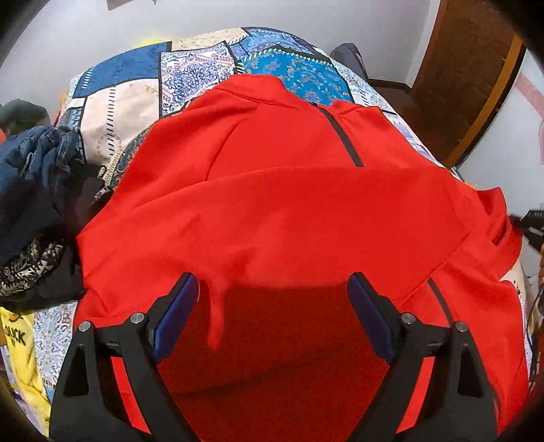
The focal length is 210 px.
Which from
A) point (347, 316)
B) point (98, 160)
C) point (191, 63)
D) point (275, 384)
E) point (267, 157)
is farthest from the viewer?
point (191, 63)

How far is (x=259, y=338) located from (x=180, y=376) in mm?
58

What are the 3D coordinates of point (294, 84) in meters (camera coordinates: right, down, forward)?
(0.036, -0.234, 0.308)

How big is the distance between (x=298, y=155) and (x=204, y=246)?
11.8cm

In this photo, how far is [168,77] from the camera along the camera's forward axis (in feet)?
1.038

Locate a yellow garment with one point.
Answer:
(20, 347)

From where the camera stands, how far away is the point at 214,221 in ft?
0.485

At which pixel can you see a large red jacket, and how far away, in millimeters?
(279, 211), 155 millimeters

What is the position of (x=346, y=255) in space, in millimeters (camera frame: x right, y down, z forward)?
(53, 27, 143)

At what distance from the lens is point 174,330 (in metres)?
0.073

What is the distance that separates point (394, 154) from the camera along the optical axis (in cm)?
22.0

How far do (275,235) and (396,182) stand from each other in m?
0.147

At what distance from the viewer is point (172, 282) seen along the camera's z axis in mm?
124

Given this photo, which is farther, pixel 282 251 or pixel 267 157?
pixel 267 157

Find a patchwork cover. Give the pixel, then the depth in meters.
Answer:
(136,88), 0.279 meters

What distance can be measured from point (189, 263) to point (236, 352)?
0.217ft

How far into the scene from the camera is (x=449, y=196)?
0.642ft

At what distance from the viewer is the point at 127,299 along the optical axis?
11.4 cm

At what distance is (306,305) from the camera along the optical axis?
12.3 centimetres

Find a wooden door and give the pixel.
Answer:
(468, 75)

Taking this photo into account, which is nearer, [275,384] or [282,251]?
[275,384]
